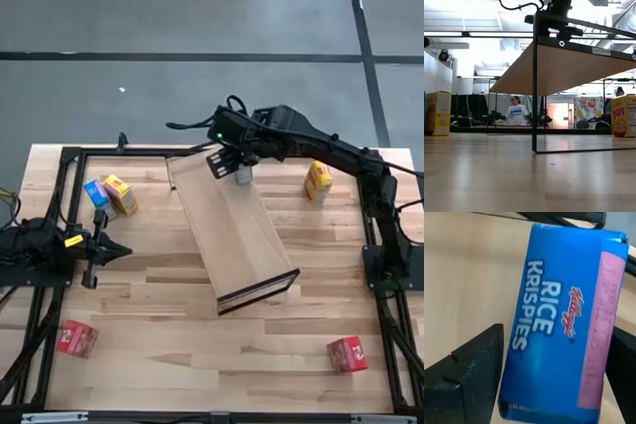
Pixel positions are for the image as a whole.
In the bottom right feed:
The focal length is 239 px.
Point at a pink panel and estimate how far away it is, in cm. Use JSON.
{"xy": [597, 372], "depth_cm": 8.0}
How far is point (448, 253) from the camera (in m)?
0.217
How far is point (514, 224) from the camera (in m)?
0.223
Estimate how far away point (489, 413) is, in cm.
8.2
